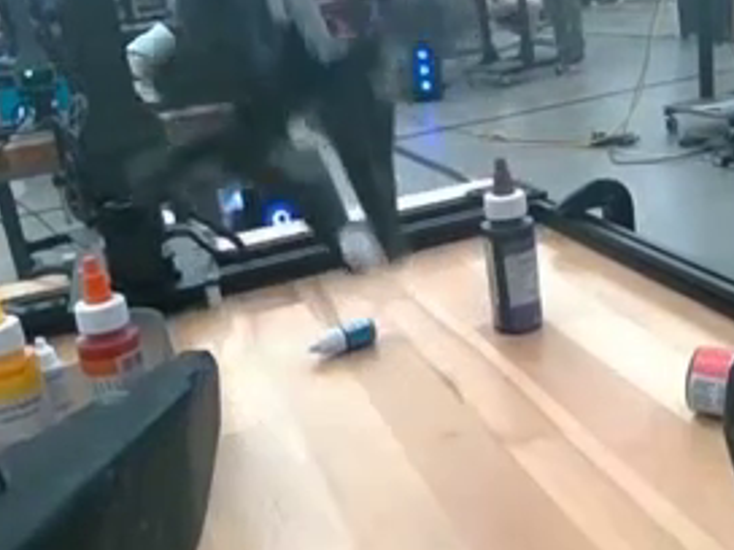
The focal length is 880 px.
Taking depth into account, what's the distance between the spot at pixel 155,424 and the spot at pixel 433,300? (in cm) 59.5 cm
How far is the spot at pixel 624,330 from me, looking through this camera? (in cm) 57.7 cm
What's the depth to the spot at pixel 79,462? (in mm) 76 mm
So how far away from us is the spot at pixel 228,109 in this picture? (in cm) 38.8 cm
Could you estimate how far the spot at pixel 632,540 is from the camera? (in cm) 37.8 cm
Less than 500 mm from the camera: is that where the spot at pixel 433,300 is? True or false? false
